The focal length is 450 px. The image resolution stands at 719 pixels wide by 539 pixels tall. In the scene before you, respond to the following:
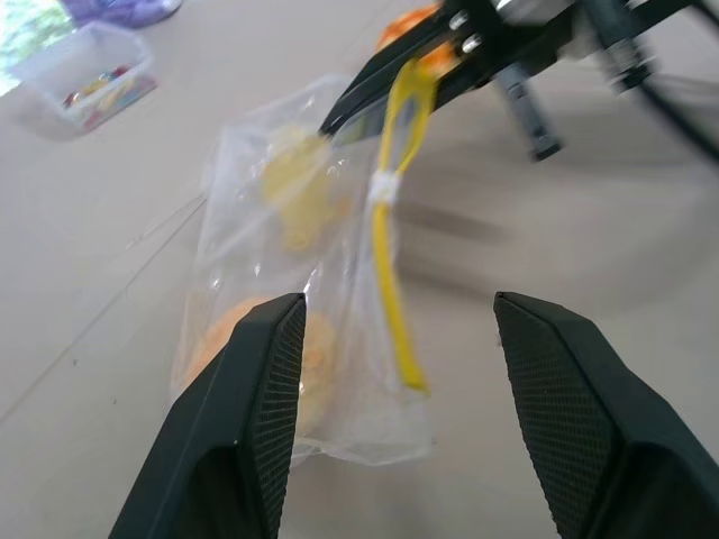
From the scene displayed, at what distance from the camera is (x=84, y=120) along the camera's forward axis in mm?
379

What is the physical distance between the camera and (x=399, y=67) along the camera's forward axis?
187mm

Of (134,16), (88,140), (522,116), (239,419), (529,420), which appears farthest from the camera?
(134,16)

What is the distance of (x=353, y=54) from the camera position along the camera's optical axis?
0.350 metres

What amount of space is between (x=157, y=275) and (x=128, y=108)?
22.7 centimetres

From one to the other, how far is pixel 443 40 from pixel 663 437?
17.4 centimetres

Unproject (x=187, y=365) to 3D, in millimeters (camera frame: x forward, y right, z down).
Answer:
(203, -82, 43)

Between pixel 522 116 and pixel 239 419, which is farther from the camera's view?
pixel 522 116

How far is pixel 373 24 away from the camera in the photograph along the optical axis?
384mm

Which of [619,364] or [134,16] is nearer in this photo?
[619,364]

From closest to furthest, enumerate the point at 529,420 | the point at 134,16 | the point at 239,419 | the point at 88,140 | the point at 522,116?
the point at 239,419, the point at 529,420, the point at 522,116, the point at 88,140, the point at 134,16

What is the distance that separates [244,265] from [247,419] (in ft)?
0.574

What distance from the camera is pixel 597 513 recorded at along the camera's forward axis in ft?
0.206

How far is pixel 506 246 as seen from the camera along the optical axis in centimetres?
20.7

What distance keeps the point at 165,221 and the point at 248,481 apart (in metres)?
0.248

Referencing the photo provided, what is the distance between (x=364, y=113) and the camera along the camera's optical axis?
0.198m

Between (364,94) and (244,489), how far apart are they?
0.174 metres

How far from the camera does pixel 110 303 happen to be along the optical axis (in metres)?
0.245

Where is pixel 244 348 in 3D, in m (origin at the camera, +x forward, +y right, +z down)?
(0.072, -0.019, 0.012)

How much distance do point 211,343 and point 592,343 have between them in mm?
172

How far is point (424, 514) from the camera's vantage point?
0.124 metres

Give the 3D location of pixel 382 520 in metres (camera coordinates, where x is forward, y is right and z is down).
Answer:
(0.129, 0.006, 0.073)

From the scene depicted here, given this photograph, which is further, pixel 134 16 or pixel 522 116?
pixel 134 16
